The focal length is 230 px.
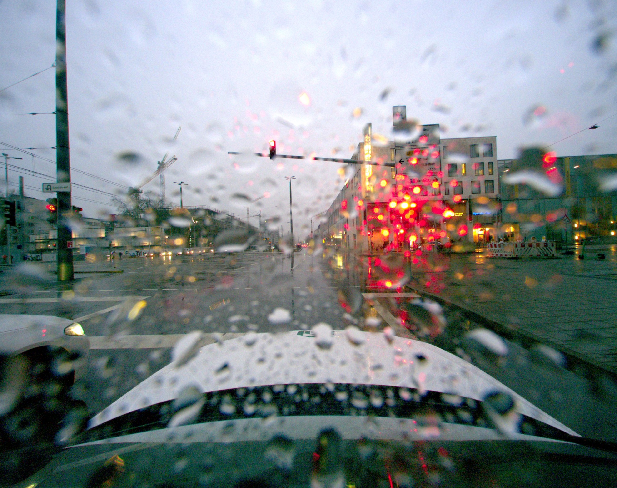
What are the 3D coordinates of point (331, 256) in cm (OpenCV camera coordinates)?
(500, 366, 6166)

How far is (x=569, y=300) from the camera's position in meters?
4.99

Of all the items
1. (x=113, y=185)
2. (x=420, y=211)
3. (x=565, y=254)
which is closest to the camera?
(x=113, y=185)

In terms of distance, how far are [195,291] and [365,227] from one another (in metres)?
40.2

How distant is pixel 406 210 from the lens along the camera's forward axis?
4813cm

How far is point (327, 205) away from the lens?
56.2 meters

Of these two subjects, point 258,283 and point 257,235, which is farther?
point 257,235

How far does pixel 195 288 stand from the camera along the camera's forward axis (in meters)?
8.01

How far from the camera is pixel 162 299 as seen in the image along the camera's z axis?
662cm

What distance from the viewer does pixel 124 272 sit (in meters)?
12.9

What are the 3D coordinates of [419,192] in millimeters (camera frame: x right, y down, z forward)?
(20790, -9536, 44876)

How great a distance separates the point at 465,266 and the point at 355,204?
4019cm

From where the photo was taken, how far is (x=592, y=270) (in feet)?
28.3

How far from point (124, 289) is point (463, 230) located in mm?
54791

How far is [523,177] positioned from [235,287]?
6221cm

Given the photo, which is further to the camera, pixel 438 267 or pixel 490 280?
pixel 438 267

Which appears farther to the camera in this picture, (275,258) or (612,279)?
(275,258)

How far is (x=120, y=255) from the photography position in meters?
55.2

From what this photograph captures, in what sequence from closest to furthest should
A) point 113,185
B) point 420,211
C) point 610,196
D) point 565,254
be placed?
point 113,185
point 565,254
point 420,211
point 610,196

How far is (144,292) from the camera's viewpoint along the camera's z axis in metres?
7.29

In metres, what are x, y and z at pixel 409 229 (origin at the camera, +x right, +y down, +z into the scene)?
(22.51, -3.05, 53.75)

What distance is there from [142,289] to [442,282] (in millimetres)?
10385

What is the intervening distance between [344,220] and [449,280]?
48.8 meters
